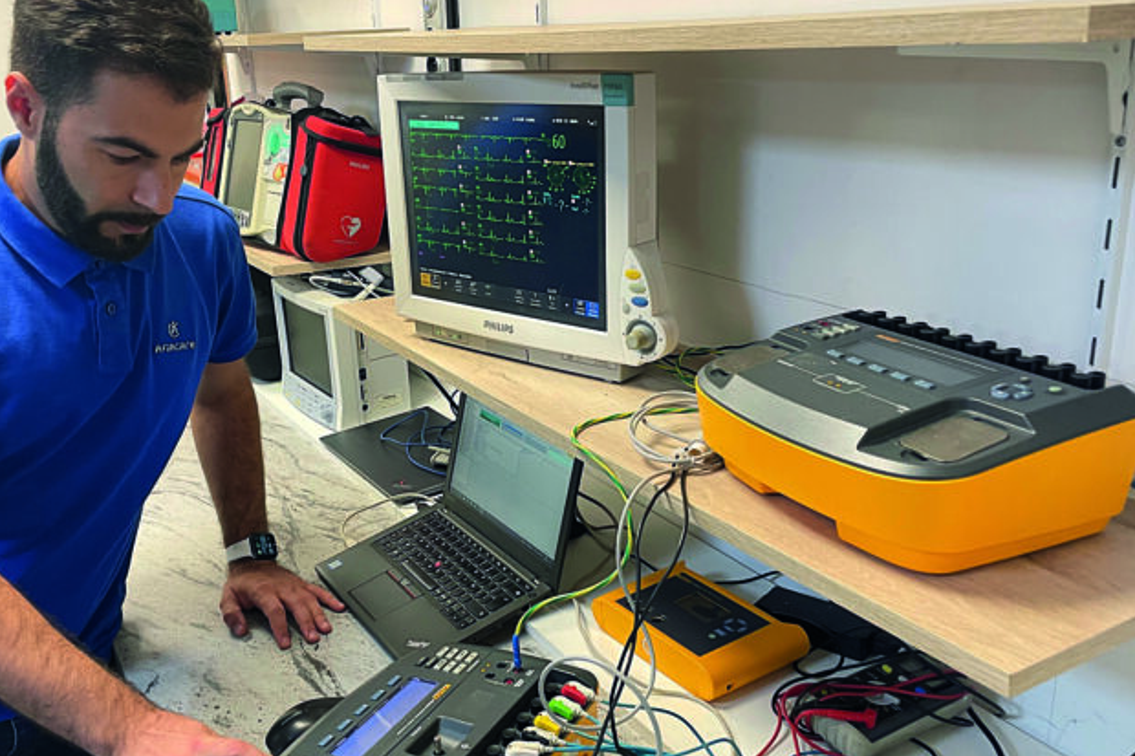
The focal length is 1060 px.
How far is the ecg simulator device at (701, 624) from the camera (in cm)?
124.3
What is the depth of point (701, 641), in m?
1.219
